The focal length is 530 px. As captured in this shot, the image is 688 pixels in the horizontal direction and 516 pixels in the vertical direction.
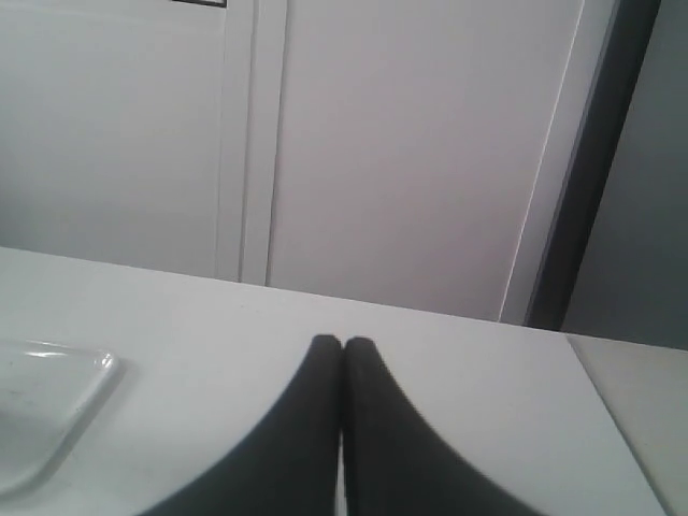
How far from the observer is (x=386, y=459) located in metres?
0.071

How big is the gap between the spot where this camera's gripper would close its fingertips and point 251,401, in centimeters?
44.3

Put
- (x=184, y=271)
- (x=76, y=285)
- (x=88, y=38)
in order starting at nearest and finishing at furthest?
(x=76, y=285) < (x=88, y=38) < (x=184, y=271)

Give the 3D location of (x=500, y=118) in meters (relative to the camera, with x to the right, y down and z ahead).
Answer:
(0.322, -0.238, 1.085)

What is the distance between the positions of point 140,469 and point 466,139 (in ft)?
2.883

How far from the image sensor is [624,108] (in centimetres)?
101.2

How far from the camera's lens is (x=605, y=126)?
1.032 m

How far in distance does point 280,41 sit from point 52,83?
49.9 centimetres

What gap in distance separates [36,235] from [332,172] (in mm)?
728

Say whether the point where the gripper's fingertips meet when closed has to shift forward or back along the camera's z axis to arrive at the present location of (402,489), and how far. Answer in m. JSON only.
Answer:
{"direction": "back", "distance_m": 0.056}

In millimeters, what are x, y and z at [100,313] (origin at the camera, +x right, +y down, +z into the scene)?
(-293, 94, 647)

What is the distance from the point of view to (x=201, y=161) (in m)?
1.167

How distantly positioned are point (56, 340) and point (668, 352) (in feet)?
2.552

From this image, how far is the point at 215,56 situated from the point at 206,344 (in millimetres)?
695

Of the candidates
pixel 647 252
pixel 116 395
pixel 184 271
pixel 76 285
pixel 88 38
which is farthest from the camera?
pixel 184 271

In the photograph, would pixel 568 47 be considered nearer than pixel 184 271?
Yes

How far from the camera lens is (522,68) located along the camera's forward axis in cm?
105.1

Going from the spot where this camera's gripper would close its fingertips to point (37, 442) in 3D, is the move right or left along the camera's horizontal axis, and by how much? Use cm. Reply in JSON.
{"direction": "left", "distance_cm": 25.5}

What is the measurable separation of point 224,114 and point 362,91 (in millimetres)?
298

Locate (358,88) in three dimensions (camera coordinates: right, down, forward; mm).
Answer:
(33, -302, 1091)

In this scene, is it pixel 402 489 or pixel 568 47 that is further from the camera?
pixel 568 47

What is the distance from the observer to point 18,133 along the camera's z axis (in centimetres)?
118.1

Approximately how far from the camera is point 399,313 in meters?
0.737

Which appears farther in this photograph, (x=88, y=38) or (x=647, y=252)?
(x=88, y=38)

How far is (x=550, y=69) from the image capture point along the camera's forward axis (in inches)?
41.22

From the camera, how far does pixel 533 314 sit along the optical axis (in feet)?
3.909

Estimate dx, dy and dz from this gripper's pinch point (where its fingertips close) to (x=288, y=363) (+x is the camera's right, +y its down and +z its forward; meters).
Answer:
(-0.060, 0.112, 0.476)
